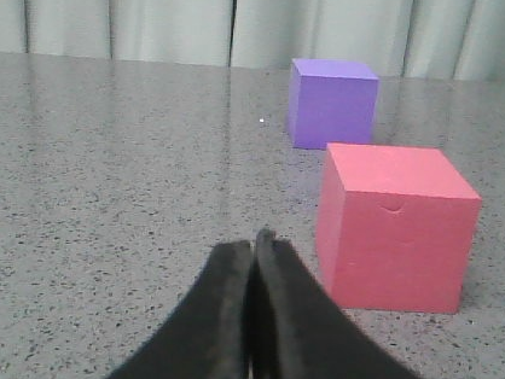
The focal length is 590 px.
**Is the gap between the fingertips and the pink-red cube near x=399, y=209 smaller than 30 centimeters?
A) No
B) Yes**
B) Yes

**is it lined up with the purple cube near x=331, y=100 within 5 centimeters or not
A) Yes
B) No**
B) No

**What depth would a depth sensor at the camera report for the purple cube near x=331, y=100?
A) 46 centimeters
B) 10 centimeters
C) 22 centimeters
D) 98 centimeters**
A) 46 centimeters

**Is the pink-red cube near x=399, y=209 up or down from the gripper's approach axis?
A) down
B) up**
A) down

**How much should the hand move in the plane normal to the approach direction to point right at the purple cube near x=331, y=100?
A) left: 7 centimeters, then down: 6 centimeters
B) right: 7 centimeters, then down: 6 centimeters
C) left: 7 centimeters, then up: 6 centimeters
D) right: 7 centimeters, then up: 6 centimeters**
B) right: 7 centimeters, then down: 6 centimeters

